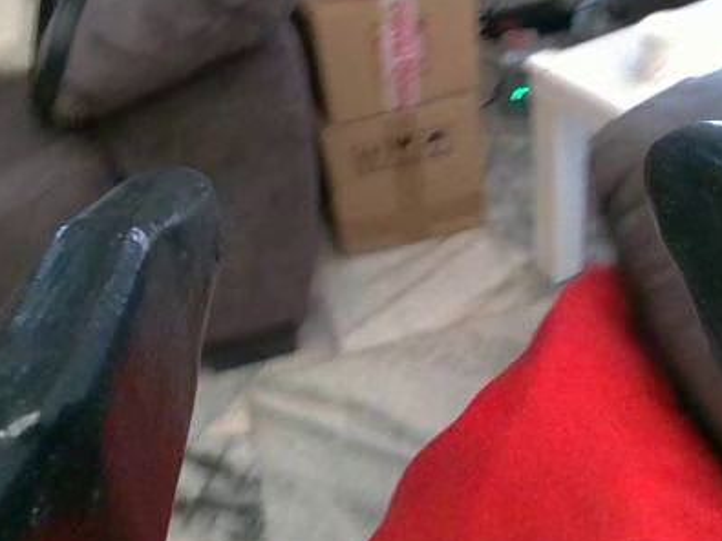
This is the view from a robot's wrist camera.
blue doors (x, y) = No blue doors visible
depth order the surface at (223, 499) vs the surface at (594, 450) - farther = surface at (223, 499)
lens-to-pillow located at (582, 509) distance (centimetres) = 35.0
